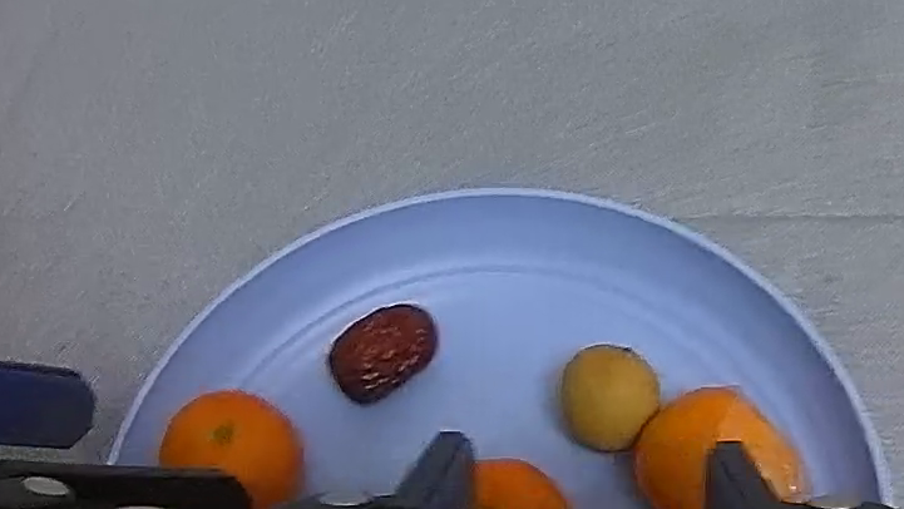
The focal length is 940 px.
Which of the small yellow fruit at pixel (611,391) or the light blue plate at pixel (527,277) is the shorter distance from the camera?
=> The small yellow fruit
